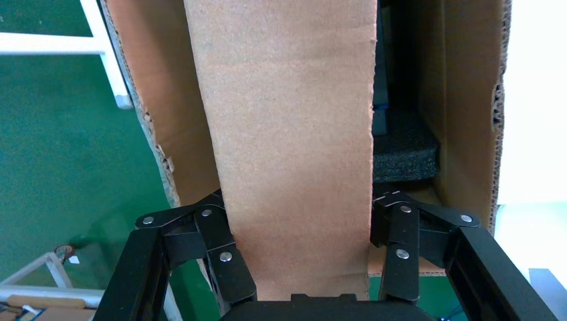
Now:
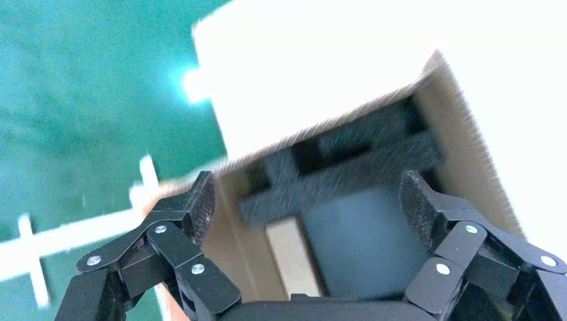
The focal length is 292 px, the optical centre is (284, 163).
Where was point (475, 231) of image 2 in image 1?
on the gripper
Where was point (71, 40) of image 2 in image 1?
out of view
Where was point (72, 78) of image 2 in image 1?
out of view
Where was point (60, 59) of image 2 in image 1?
out of view
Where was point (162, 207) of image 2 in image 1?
on the gripper
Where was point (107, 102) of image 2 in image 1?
out of view
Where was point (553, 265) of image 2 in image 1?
on the gripper
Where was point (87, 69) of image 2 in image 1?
out of view
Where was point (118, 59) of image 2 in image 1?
out of view
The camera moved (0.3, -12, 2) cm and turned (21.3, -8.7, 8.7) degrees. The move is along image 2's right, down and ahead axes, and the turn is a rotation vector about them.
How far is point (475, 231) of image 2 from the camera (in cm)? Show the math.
In image 1: it moves with the camera, so can't triangulate
Depth by eye: about 10.3 cm
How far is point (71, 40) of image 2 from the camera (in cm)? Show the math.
In image 1: out of view, so can't triangulate
Depth by eye: about 52.3 cm
